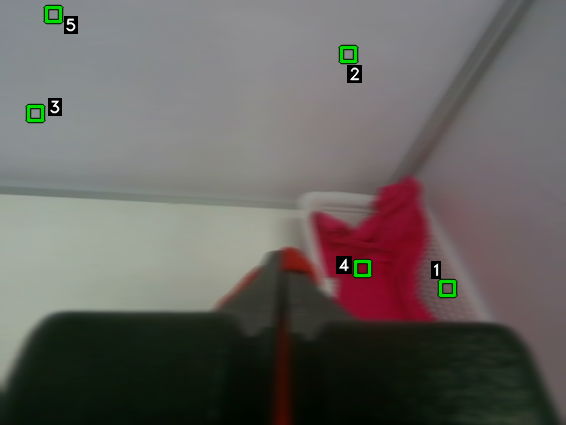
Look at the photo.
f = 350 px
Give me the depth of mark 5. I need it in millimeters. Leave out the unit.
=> 428
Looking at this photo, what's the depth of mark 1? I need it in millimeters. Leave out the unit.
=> 587
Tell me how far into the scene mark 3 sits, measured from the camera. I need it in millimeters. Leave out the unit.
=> 517
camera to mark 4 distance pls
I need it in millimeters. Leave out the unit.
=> 639
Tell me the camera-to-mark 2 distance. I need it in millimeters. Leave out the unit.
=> 527
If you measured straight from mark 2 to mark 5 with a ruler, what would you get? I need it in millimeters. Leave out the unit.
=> 400
